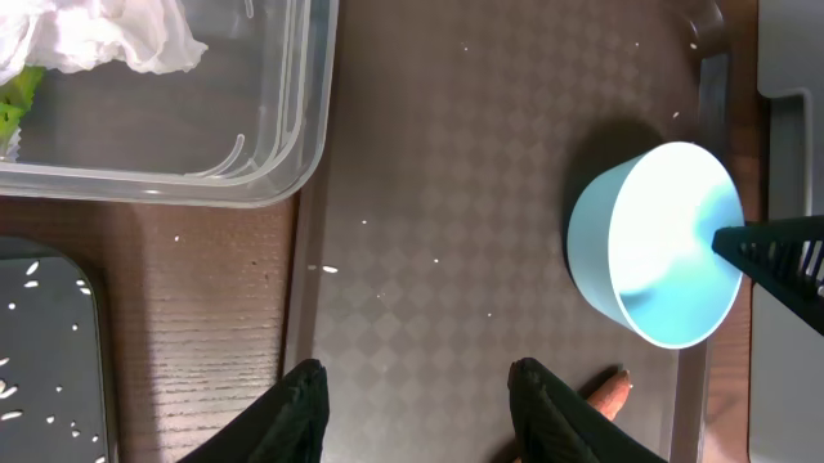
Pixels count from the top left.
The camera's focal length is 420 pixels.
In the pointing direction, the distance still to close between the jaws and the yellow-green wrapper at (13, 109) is 7.4cm.
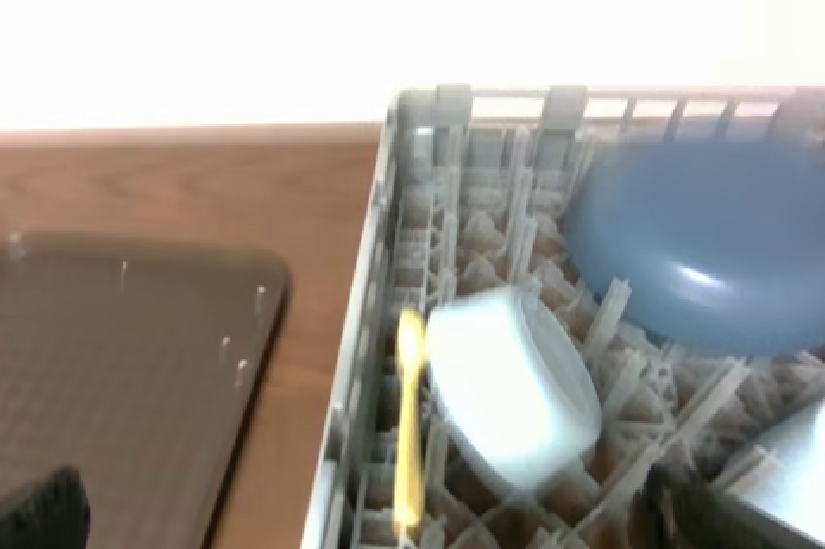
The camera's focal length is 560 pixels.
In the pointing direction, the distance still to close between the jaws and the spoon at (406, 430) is 22.3cm.
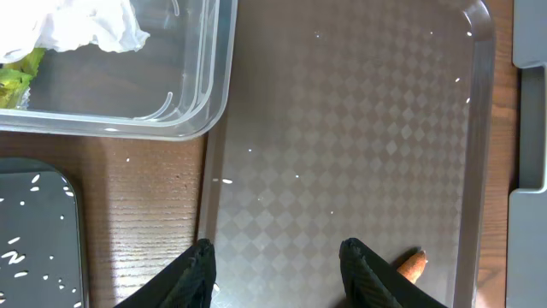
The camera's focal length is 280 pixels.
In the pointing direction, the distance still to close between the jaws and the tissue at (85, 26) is 7.8cm.
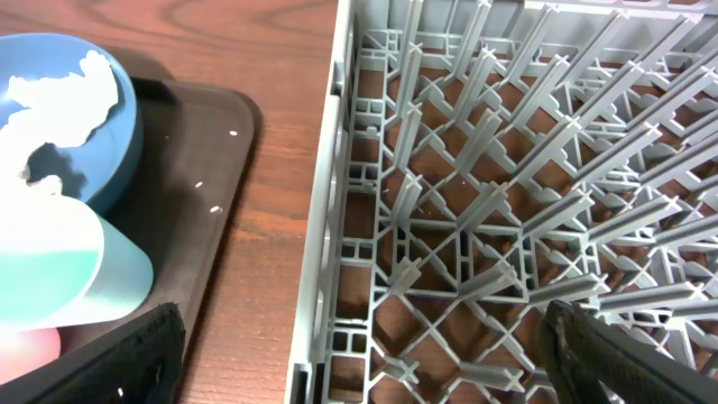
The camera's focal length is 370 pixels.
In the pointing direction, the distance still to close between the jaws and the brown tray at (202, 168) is 22.9cm.
